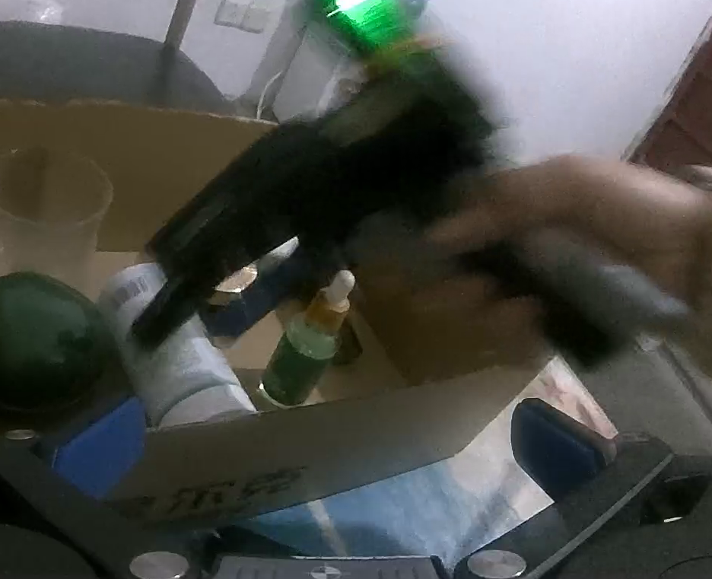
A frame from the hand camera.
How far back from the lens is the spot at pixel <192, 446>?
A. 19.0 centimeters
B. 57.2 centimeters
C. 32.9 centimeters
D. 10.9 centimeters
A
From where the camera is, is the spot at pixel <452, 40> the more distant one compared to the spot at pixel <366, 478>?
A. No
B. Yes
B
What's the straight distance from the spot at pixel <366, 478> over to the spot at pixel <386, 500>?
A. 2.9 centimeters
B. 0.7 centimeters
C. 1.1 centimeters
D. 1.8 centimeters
A
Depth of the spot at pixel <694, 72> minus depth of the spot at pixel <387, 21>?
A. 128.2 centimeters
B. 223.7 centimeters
B
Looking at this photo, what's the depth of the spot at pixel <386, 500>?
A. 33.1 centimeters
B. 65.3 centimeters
A
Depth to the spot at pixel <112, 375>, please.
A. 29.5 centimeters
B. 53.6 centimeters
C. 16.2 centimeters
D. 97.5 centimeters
A
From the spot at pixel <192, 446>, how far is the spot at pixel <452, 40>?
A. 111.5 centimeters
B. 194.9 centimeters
B
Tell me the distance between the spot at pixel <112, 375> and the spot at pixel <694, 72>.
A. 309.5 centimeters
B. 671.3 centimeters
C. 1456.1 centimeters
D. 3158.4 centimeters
A
